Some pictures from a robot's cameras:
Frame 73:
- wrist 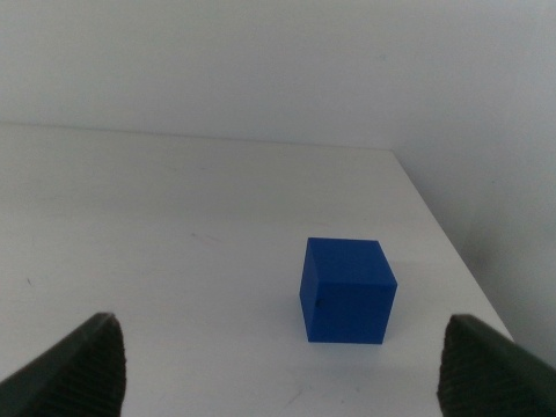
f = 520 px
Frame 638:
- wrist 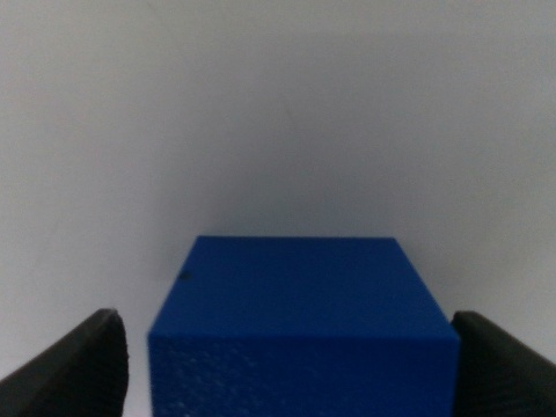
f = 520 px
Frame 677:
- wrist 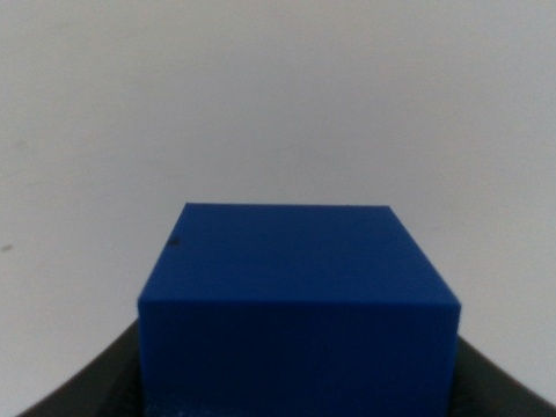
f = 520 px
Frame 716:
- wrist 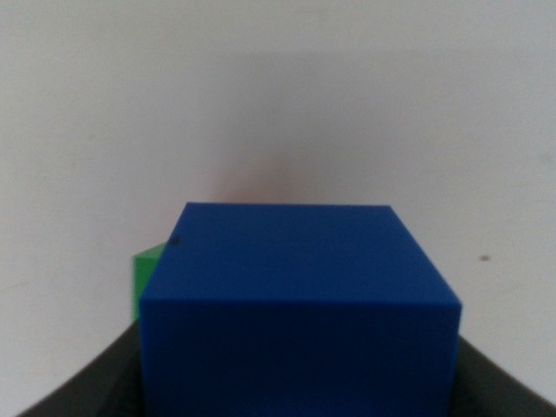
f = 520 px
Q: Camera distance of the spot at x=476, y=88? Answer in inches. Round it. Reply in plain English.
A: Approximately 11 in.
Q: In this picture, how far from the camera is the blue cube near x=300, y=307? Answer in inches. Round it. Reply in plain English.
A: Estimated at 4 in.
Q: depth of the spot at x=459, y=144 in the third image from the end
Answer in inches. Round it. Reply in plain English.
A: That's 5 in.
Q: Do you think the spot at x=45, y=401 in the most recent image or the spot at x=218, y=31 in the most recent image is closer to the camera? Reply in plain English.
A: The spot at x=45, y=401 in the most recent image sits closer.
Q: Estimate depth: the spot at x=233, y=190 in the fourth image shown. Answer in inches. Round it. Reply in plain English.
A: 11 in, roughly.
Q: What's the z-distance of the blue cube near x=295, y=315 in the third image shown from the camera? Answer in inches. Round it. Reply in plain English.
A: Approximately 3 in.
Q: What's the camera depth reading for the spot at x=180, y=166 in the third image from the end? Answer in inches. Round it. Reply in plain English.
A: Looks like 5 in.
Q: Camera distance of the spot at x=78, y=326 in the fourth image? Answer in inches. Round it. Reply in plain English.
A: About 12 in from the camera.
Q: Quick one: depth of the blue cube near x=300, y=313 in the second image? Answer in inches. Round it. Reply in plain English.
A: Roughly 4 in from the viewpoint.
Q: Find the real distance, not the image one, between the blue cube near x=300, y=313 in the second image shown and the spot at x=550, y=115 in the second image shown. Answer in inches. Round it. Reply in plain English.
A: Just about 3 in.
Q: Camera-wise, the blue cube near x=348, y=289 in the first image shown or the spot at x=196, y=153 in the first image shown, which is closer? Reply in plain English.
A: That would be the blue cube near x=348, y=289 in the first image shown.
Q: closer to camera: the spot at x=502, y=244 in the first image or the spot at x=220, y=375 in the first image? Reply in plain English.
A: The spot at x=220, y=375 in the first image sits closer.
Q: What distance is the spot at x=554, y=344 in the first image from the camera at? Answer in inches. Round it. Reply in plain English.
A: Close to 21 in.
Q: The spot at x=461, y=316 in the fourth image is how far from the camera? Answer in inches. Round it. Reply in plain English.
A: About 11 in.
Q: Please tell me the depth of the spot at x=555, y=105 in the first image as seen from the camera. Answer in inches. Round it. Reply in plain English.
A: About 22 in.
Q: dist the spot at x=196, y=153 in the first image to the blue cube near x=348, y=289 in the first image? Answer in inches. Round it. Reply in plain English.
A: Approximately 13 in.
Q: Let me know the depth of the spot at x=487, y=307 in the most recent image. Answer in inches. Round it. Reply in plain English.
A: 11 in or so.
